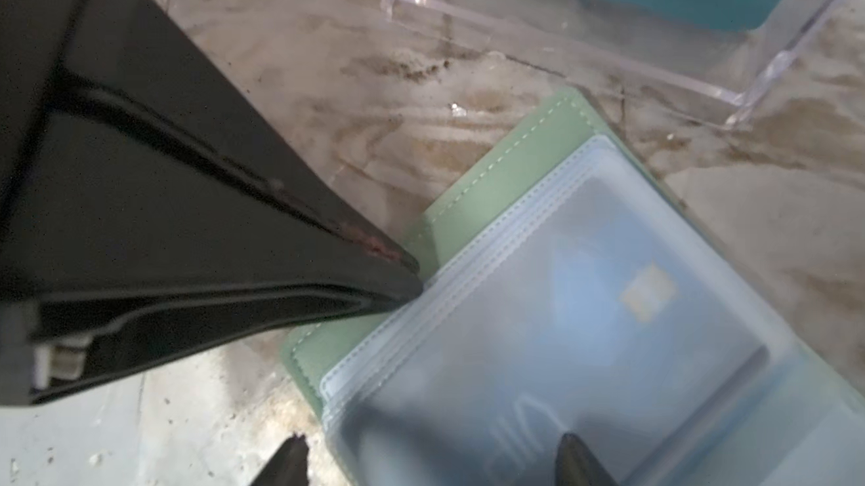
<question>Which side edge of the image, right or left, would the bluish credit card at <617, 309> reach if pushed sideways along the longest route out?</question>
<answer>Left.</answer>
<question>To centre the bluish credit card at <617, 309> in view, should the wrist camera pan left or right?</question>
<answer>Right.</answer>
